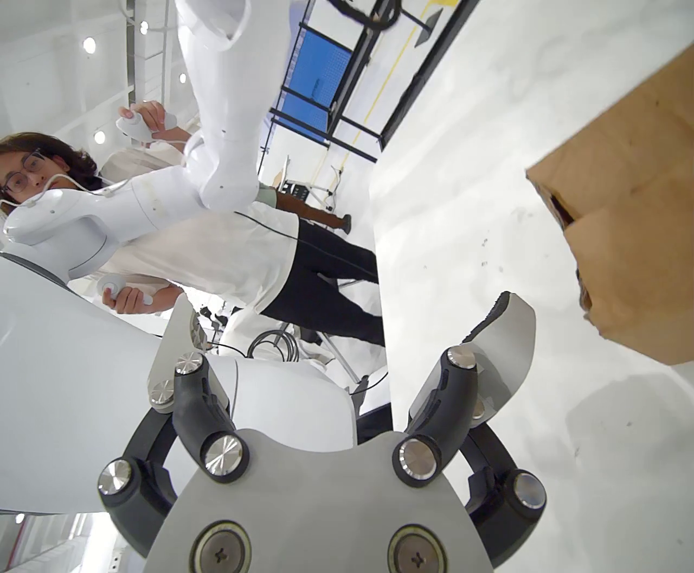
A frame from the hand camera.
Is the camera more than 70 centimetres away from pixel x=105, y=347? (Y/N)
N
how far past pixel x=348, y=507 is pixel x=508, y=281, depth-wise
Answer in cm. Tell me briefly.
Around 14.6 centimetres deeper.
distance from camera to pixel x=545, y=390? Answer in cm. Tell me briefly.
Roughly 15.2 centimetres from the viewpoint.
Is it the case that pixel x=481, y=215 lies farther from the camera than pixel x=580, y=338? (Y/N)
Y
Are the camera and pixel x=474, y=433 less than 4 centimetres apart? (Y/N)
N
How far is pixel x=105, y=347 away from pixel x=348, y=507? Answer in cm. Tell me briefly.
Somewhere around 37.1 centimetres.
